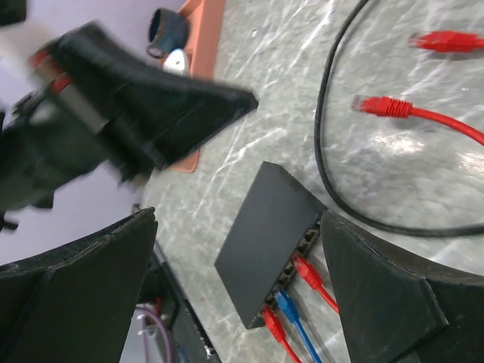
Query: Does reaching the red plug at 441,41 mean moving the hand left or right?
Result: I'm going with right.
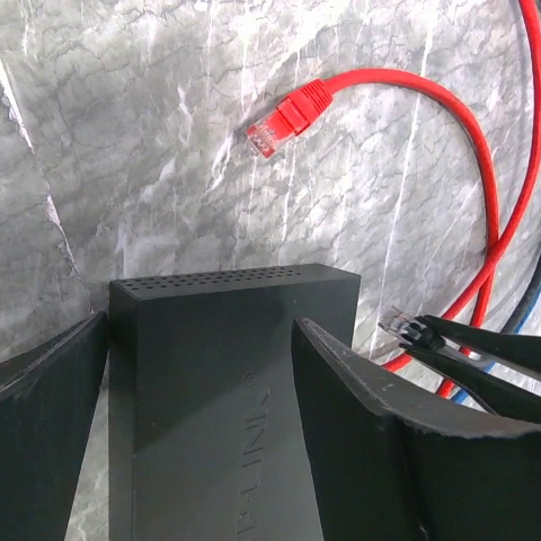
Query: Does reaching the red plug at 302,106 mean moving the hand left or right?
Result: I'm going with right.
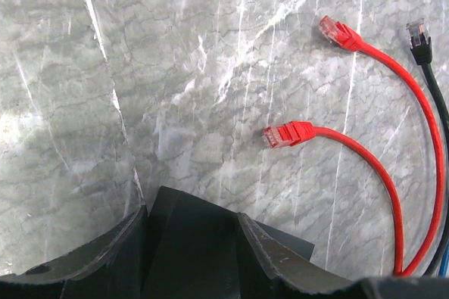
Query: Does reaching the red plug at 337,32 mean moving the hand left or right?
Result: I'm going with right.
